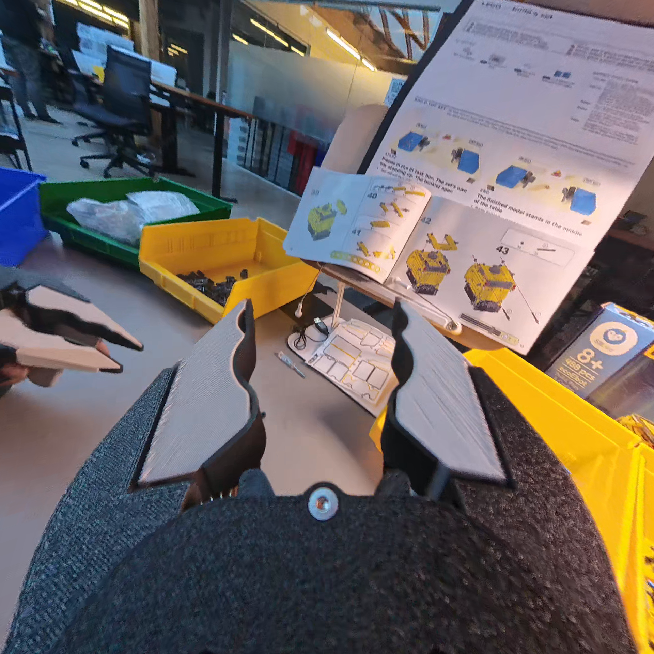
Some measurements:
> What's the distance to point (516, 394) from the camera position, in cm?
Approximately 46.0 cm
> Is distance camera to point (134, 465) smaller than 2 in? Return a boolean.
False
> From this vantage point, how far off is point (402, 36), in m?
Approximately 3.779 m
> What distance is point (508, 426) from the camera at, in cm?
Approximately 7.1 cm
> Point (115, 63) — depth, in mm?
Approximately 2779 mm
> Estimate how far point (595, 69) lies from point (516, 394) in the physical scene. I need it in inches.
Approximately 17.5 in
